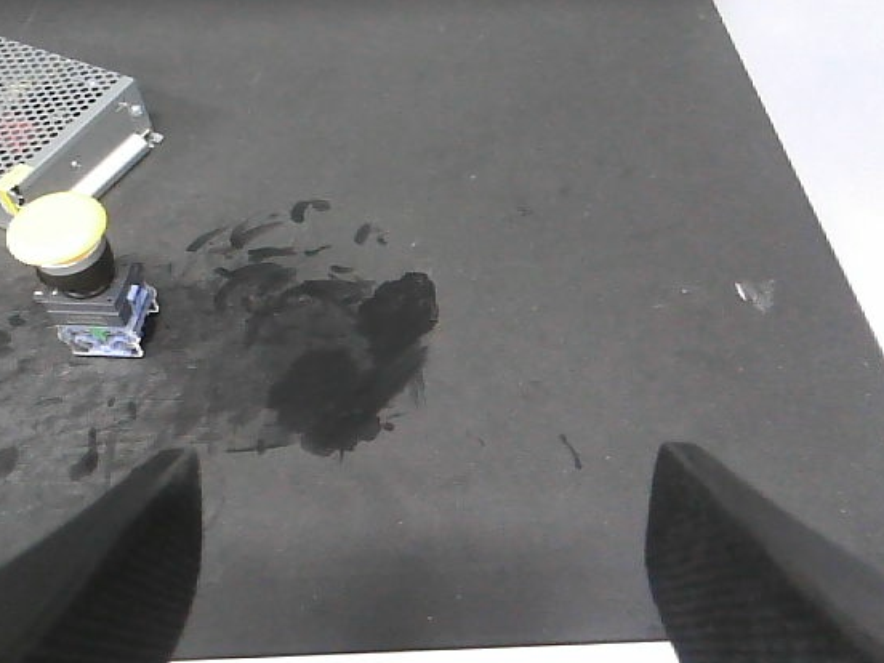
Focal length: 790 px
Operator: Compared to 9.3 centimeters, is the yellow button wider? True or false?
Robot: False.
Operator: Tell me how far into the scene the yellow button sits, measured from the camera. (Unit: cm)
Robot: About 32.2 centimeters.
